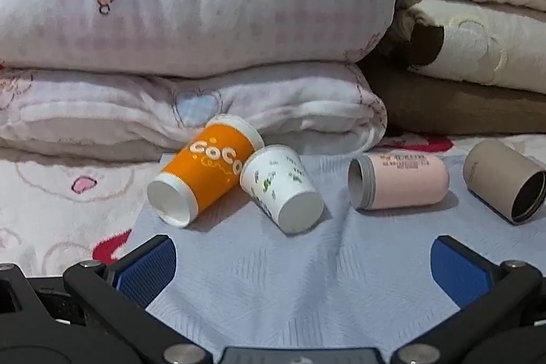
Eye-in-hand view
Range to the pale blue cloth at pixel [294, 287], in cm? Around 32.6 cm.
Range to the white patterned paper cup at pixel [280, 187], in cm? Around 39.1 cm.
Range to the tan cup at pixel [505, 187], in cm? Around 41.7 cm.
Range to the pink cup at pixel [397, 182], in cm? Around 42.5 cm.
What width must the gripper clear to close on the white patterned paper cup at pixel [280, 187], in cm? Probably around 6.0 cm.
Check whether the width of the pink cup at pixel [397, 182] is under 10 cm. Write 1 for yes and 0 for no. 1
